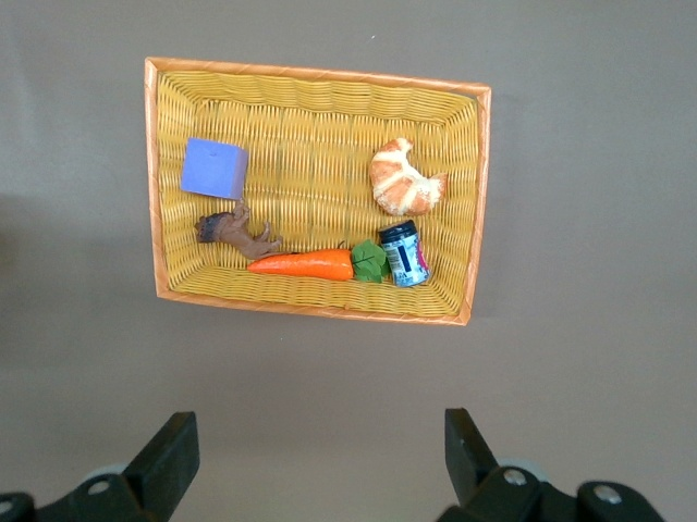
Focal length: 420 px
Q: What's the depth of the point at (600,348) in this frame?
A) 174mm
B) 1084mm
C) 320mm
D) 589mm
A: D
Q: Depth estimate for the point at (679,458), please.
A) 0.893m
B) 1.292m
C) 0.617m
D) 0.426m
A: C
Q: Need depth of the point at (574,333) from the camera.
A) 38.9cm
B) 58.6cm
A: B
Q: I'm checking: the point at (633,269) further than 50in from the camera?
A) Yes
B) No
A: B
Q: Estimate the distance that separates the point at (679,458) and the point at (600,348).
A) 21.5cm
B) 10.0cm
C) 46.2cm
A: A
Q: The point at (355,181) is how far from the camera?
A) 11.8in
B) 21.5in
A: B
